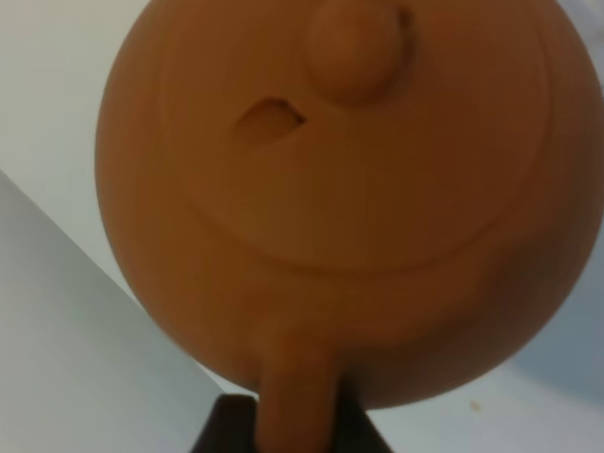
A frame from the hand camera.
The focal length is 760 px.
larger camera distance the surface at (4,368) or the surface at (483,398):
The surface at (4,368)
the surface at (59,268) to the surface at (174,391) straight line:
10.2 cm
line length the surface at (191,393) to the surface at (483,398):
20.6 cm
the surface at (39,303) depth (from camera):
43.9 cm
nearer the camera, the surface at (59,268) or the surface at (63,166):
The surface at (63,166)
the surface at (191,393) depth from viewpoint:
43.0 cm
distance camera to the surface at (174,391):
42.8 cm
